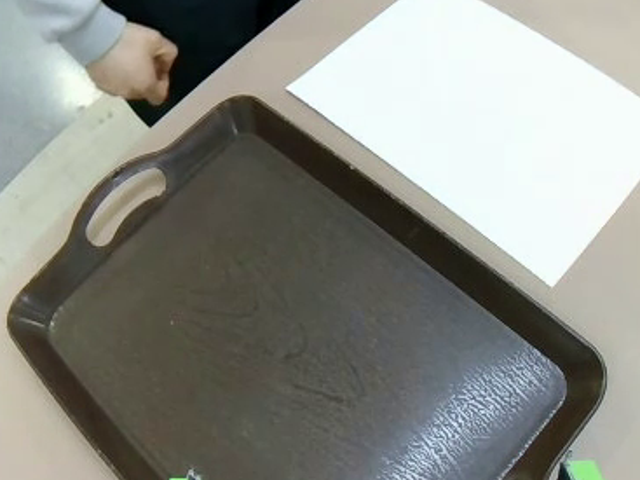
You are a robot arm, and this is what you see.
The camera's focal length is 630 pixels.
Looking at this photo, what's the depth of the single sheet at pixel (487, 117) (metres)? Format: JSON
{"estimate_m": 0.534}
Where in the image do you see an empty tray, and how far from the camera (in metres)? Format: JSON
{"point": [297, 390], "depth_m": 0.446}
